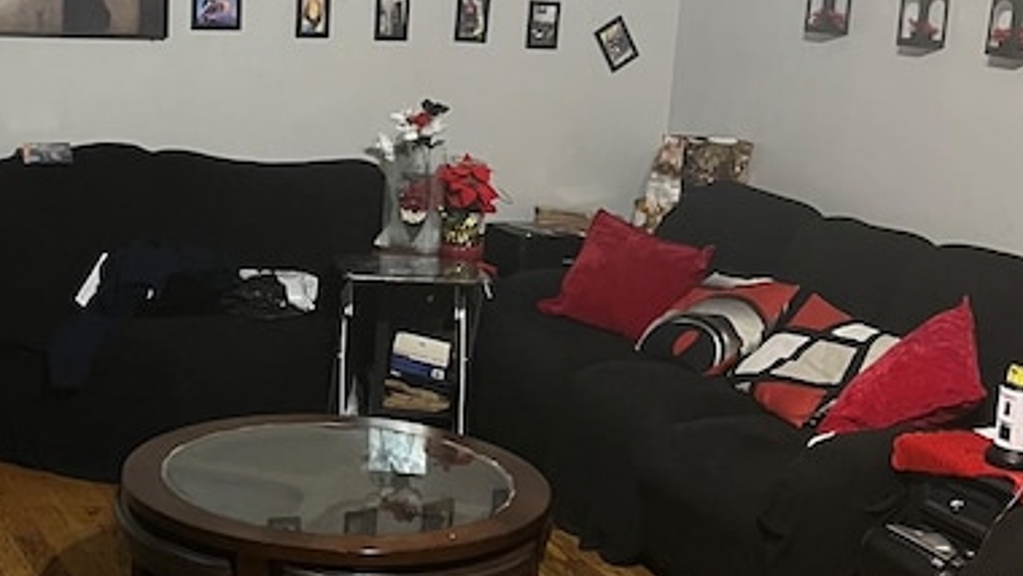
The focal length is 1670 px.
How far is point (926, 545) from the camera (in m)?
3.640
